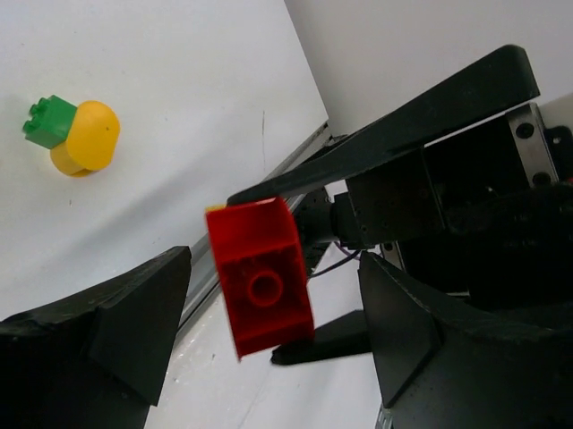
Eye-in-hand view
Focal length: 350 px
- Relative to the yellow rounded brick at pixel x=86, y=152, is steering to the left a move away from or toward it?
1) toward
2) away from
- 1
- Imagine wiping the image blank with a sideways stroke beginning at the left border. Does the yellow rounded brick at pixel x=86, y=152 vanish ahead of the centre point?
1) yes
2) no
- 1
